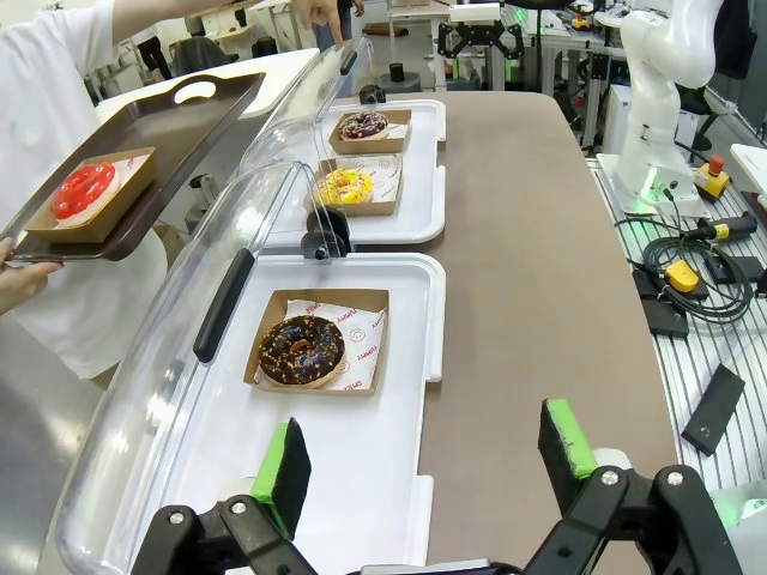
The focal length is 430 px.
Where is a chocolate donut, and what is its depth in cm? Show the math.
Pixel: (302, 350)
Endpoints: (260, 347), (343, 354)
Size in pixels = sqrt((343 - 260)**2 + (354 - 347)**2) = 83 px
Real size ~ 9.0 cm
Depth = focal length * real size / size in pixels = 430 * 9.0 / 83 = 46.6 cm
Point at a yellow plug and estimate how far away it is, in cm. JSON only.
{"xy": [680, 274], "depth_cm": 63.3}
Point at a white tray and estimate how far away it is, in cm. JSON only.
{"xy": [366, 515], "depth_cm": 35.2}
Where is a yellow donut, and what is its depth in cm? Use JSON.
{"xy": [344, 186], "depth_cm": 65.3}
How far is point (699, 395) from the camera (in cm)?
51.9
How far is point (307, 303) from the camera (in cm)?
51.2
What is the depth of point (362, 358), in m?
0.468
